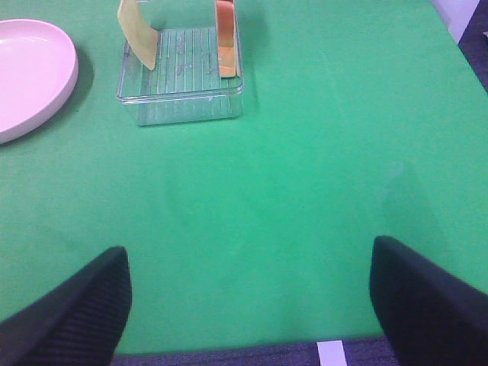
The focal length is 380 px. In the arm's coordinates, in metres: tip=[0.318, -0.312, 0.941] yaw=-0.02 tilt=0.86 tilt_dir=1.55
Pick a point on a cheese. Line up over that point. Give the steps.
Cheese: pixel (136, 34)
Going straight down, the gripper lands at: (238, 335)
Error right in the image ≈ -0.124 m
Error up in the image ≈ 0.338 m
Image right, in the arm's axes = (cos(yaw), sin(yaw)) = (cos(-0.02), sin(-0.02)) = (1.000, -0.020)
Image up, in the arm's axes = (-sin(yaw), cos(yaw)) = (0.020, 1.000)
Move = error right × image right + error up × image up = -0.124 × (1.000, -0.020) + 0.338 × (0.020, 1.000) = (-0.117, 0.340) m
New position = tip + move = (0.318, -0.312) + (-0.117, 0.340) = (0.201, 0.028) m
Distance to move = √((-0.117)² + 0.340²) = 0.360 m
Lined up already (within 0.02 m)? 0.360 ≥ 0.02, so no
